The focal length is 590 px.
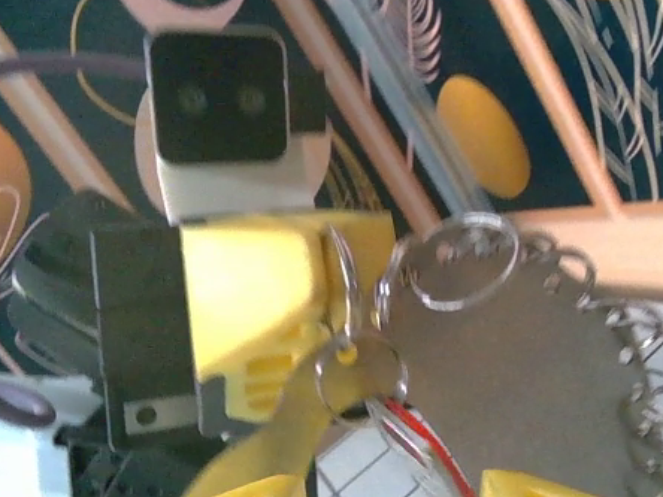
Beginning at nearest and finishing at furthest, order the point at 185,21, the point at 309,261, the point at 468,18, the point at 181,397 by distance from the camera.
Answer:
1. the point at 309,261
2. the point at 181,397
3. the point at 468,18
4. the point at 185,21

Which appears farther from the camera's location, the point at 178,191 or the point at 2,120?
the point at 2,120

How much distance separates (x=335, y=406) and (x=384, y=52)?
786mm

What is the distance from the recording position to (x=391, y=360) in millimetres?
117

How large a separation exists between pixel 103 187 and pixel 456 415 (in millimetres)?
721

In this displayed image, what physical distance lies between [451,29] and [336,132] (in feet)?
0.704

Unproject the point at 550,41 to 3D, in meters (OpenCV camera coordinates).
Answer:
(0.218, -0.207, 0.583)

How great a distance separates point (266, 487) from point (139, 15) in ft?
2.603

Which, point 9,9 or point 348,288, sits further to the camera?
point 9,9

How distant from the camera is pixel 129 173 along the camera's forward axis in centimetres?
76.7

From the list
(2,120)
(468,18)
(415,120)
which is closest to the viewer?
(468,18)

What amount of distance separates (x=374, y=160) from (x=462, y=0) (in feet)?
0.849

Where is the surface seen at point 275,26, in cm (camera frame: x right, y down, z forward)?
(-7.4, -29.8, 81.8)

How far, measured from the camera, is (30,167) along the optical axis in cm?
73.6

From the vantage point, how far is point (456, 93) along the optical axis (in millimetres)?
776

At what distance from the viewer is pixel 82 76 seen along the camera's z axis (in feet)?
2.469

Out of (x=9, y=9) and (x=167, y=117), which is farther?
(x=9, y=9)

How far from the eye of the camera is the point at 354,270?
0.115 meters

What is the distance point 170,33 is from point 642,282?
0.642 metres

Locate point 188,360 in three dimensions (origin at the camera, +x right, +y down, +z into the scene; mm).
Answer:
(-43, 34, 182)

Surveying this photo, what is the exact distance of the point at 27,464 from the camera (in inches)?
10.97

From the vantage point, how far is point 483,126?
0.768 m

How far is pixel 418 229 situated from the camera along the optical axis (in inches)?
34.54
